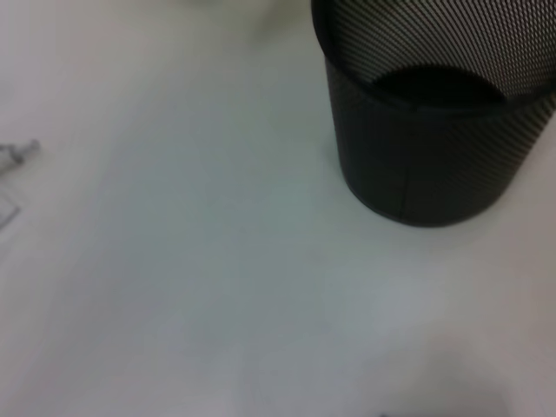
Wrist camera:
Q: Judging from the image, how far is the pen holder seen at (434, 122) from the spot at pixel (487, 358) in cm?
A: ~11 centimeters
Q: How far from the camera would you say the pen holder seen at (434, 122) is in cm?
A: ~15 centimeters
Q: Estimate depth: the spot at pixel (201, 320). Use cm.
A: ~23 centimeters
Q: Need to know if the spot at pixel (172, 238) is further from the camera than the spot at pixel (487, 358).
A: Yes
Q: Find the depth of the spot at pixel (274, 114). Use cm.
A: ~27 centimeters
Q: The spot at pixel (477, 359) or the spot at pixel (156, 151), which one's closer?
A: The spot at pixel (477, 359)
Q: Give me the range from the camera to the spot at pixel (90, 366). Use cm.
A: ~24 centimeters
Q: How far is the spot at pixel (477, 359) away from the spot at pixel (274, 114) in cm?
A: ~15 centimeters
